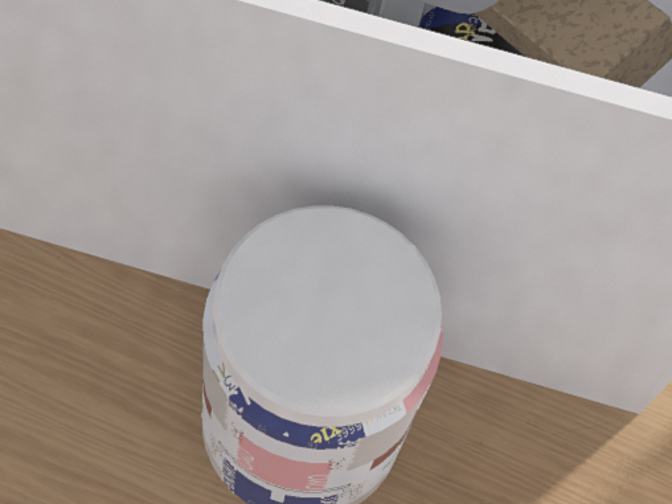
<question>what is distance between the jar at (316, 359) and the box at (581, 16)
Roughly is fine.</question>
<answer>19 cm.</answer>
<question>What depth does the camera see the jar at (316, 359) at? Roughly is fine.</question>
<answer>45 cm.</answer>
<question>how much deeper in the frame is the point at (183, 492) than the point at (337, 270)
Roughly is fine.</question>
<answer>10 cm.</answer>
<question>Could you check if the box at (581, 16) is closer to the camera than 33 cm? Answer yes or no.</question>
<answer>No.</answer>
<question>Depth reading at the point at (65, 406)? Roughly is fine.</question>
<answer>57 cm.</answer>
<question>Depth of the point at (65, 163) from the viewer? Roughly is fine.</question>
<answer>53 cm.</answer>
